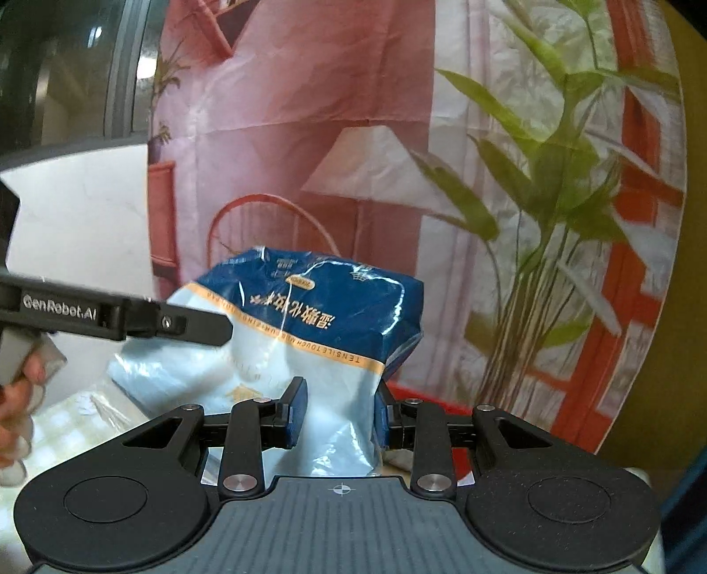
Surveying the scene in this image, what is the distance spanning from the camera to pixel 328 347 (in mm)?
148

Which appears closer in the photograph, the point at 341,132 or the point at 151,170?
the point at 341,132

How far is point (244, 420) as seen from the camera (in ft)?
0.270

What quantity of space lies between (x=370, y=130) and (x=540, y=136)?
259 mm

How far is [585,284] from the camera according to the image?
0.356 metres

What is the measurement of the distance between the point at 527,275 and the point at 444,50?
356mm

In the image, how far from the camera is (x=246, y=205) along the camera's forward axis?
2.141 feet

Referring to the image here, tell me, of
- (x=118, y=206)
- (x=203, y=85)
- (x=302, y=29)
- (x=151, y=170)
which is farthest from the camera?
(x=118, y=206)

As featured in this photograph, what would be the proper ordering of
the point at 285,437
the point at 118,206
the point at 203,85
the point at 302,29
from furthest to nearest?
the point at 118,206 > the point at 203,85 > the point at 302,29 > the point at 285,437

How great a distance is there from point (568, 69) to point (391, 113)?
0.935 ft

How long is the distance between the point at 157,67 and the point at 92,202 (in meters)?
0.506

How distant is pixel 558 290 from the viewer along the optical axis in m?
0.382

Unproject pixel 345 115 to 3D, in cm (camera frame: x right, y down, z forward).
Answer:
(1.4, -31.7, 47.8)

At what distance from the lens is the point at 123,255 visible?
984 millimetres

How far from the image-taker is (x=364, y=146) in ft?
1.571

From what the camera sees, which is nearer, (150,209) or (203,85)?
(203,85)

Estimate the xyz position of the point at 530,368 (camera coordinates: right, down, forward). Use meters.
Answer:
(0.291, 0.092, 0.430)

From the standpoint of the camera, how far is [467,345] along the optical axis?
0.485 m

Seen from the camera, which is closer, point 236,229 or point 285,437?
point 285,437

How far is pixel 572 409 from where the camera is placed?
1.314ft

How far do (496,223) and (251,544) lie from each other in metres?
0.463

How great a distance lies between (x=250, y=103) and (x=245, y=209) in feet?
0.764

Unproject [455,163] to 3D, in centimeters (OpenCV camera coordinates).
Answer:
(16.7, -20.4, 41.3)
